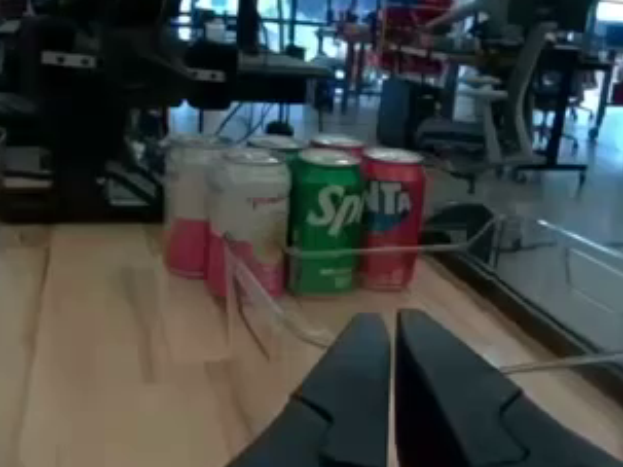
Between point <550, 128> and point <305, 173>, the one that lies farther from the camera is point <550, 128>.
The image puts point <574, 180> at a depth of 456.1 cm.
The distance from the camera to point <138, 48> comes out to 53.5 cm.
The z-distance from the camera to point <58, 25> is 52.3 cm.
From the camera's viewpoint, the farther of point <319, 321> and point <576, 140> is point <576, 140>.
